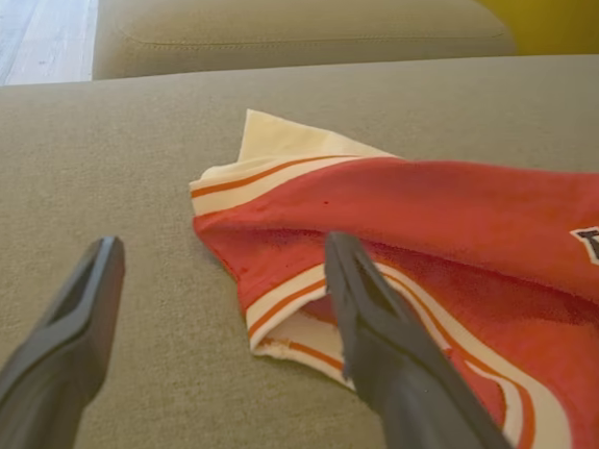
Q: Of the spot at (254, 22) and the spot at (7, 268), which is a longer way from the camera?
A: the spot at (254, 22)
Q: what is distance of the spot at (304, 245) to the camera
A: around 223 mm
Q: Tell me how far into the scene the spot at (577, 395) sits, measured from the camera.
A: around 191 mm
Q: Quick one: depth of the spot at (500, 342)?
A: around 212 mm
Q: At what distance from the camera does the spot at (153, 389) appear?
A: around 190 mm
